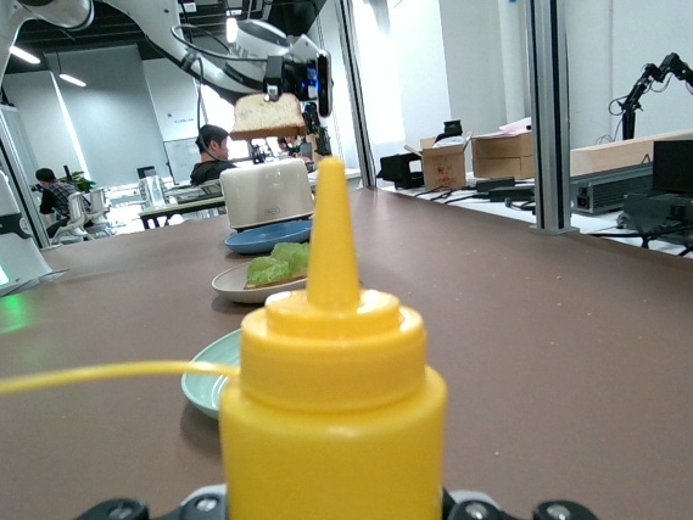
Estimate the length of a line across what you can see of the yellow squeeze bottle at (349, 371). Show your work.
Real size ≈ 4.1 cm
Edge pixels: (241, 371), (432, 371)
Apparent size = 432 - 241 = 191 px
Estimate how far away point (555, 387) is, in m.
0.330
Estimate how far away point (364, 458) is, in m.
0.087
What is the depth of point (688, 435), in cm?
26.5
